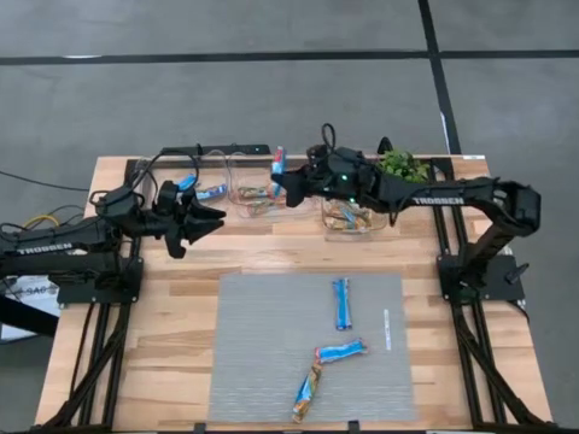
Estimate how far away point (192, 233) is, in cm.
77.7
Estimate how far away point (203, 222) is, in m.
0.77
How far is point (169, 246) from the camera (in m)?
0.72
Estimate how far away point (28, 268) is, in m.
0.80
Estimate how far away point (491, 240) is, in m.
0.78
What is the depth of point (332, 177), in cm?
81.2
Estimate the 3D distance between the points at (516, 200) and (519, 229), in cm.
5.2
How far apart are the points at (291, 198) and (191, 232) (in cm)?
21.3
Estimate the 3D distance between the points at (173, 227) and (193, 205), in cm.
9.7
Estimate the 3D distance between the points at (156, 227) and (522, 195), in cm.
69.3
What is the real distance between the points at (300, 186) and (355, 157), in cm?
12.2
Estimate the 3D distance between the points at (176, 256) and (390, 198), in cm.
42.8
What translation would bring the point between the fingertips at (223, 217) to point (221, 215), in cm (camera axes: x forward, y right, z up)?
1.4, -0.7, 0.5
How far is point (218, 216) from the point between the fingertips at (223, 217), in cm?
2.0
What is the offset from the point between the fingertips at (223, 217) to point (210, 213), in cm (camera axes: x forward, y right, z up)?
1.5, -3.0, 0.8
